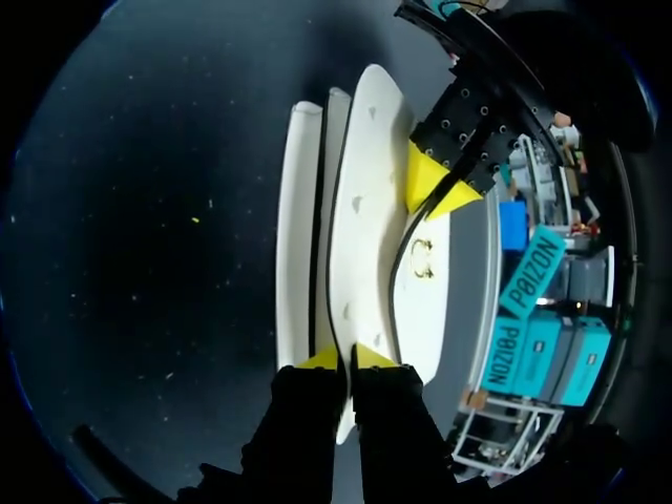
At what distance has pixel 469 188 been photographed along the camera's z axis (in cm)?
11.2

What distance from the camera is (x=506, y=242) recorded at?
70.1 cm

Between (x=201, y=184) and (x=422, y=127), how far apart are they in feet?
0.371

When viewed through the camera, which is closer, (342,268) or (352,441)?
(342,268)

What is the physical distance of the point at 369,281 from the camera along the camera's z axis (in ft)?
0.376

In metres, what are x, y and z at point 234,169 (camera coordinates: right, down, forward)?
(-0.056, -0.045, 0.094)

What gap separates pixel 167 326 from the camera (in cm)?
7.3

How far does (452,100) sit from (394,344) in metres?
0.151

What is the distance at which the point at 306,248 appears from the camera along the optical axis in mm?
124

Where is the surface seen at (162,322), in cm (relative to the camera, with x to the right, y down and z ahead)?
(-8.3, 2.8, 7.1)

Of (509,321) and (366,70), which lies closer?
(366,70)

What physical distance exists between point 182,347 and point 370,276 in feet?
0.334

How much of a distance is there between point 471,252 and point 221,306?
0.399m

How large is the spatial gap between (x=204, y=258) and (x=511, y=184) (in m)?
2.653

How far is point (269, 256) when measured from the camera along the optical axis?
0.110 meters

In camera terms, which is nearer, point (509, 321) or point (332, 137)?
point (332, 137)

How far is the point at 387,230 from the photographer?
0.123m

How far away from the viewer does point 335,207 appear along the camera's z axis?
9.0 centimetres

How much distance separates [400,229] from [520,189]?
8.957 feet

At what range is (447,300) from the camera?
28.2cm

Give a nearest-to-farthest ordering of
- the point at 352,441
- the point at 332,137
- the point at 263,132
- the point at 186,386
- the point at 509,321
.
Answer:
the point at 186,386, the point at 263,132, the point at 332,137, the point at 352,441, the point at 509,321

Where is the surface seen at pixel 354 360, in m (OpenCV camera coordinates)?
(0.003, 0.044, 0.092)

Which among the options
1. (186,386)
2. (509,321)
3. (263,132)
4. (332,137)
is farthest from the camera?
(509,321)
